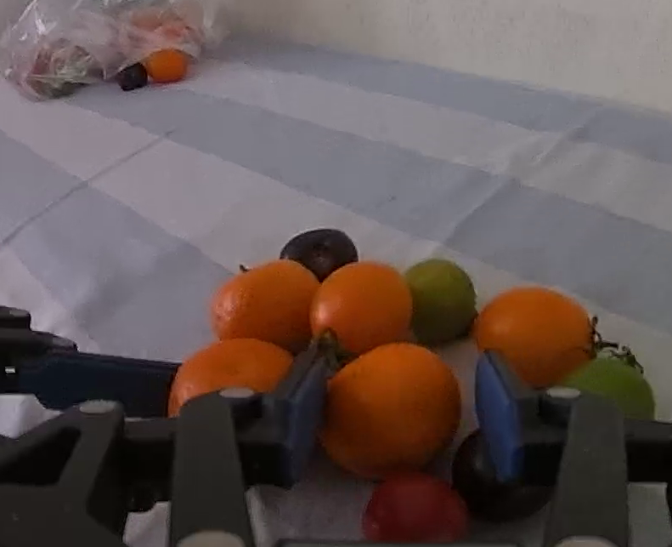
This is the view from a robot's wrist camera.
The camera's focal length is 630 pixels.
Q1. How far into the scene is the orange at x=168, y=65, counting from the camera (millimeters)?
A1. 472 mm

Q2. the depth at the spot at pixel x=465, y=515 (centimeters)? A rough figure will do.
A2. 14 cm

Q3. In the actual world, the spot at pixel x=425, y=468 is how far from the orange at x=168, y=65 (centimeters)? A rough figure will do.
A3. 41 cm

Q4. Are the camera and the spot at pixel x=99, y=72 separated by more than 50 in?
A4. no

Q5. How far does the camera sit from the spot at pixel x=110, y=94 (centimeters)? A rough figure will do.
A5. 48 cm

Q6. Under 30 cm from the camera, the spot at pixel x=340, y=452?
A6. yes

